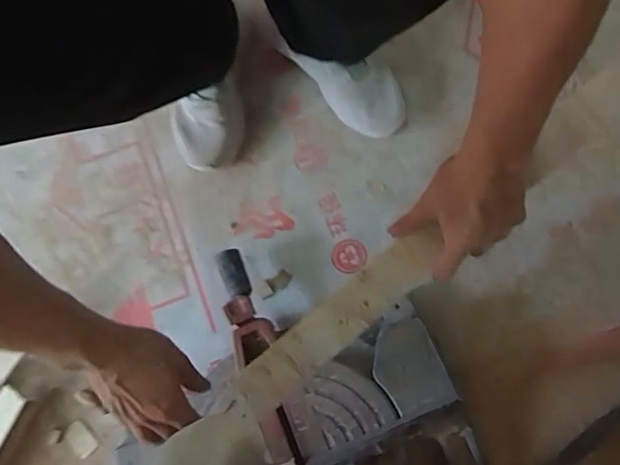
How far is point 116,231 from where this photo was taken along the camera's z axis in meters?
0.797

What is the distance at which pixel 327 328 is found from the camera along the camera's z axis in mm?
491

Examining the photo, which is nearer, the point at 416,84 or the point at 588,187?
the point at 588,187

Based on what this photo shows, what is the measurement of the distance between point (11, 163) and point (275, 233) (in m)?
0.418

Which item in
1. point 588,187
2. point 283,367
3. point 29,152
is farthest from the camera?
point 29,152

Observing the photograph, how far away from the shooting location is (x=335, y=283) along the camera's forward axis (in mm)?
711

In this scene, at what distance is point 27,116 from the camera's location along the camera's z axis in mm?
485

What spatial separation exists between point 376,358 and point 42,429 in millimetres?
484

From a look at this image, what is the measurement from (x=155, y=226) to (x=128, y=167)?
106 mm

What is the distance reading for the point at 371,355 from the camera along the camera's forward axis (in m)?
0.627

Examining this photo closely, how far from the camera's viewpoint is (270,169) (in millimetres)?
777

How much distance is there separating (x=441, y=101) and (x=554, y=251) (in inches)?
11.74

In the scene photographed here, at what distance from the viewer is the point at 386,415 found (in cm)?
58.9

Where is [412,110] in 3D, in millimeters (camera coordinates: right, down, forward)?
(168, -194, 757)

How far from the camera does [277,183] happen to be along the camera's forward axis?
0.771 m

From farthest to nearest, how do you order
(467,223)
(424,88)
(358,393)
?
(424,88), (358,393), (467,223)

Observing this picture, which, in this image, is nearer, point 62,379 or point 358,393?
point 358,393

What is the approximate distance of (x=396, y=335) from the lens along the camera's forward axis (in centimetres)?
61.7

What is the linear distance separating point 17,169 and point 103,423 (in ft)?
1.355

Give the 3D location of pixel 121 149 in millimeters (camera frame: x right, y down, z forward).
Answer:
(-285, -127, 827)

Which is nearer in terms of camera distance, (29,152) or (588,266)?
(588,266)

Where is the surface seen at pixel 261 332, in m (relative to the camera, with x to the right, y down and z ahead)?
(-0.059, 0.135, 0.648)

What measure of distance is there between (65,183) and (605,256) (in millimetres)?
840
